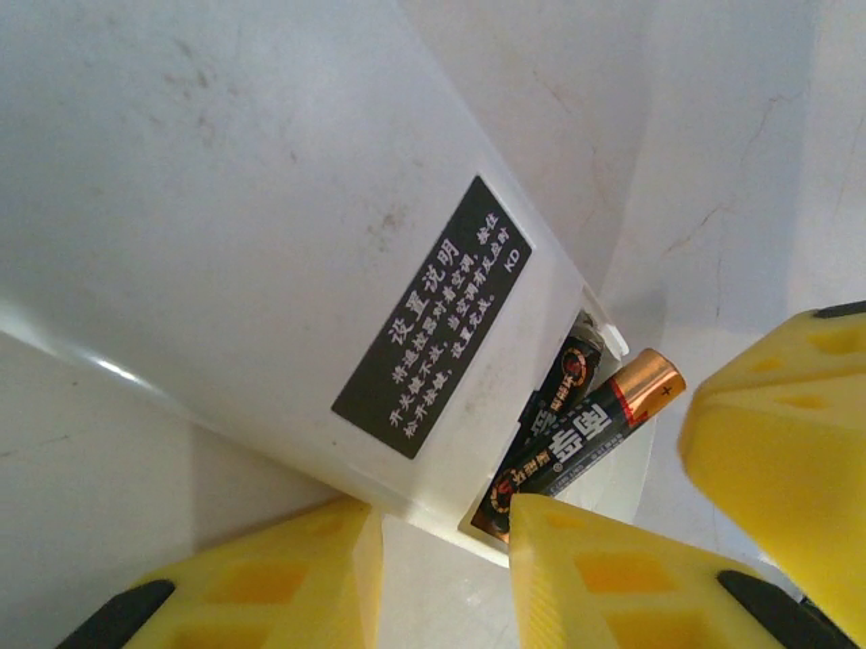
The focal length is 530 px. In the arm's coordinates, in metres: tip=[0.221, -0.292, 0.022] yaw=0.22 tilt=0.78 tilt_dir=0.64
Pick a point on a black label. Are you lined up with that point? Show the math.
Black label: pixel (403, 381)
Spot straight below the gripper: (442, 521)
Gap right in the image ~ -0.017 m
Gap up in the image ~ 0.030 m
Image right, in the arm's axes = (cos(yaw), sin(yaw)) = (cos(0.22), sin(0.22)) = (0.976, 0.218)
Image up, in the arm's axes = (-sin(yaw), cos(yaw)) = (-0.218, 0.976)
Move = gap right * image right + gap up * image up = -0.017 * (0.976, 0.218) + 0.030 * (-0.218, 0.976) = (-0.023, 0.026) m
Target = tip + move = (0.221, -0.292) + (-0.023, 0.026) = (0.198, -0.266) m
Distance to move = sqrt((-0.023)**2 + 0.026**2) = 0.035 m
Lined up (within 0.02 m)? 0.035 >= 0.02, so no
